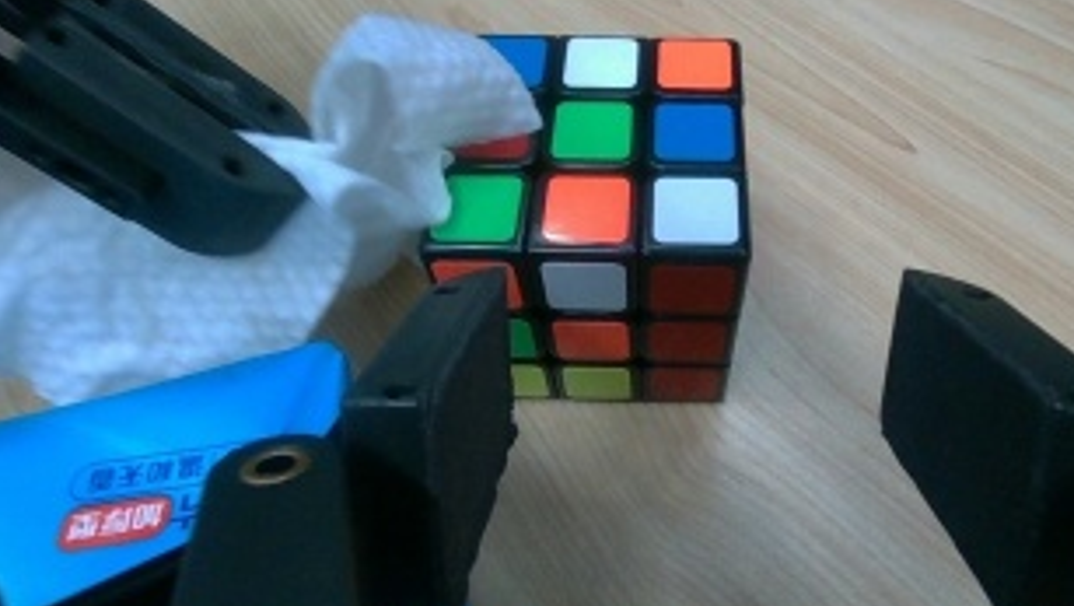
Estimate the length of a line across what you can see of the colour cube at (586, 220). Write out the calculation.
Physical size: about 7.6 cm
Edges: (582, 399), (591, 35)
Size in the image = sqrt((591 - 582)^2 + (399 - 35)^2) = 364 px
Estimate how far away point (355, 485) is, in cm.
6.9
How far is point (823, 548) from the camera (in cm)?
15.2
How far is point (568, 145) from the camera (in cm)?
13.7
